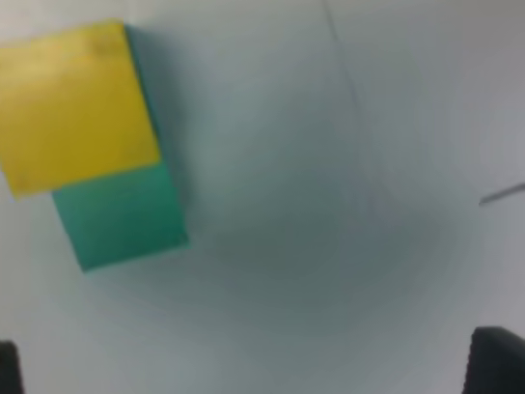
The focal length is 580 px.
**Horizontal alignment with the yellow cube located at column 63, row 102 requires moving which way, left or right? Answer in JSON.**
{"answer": "left"}

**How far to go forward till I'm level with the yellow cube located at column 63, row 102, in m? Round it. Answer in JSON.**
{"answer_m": 0.08}

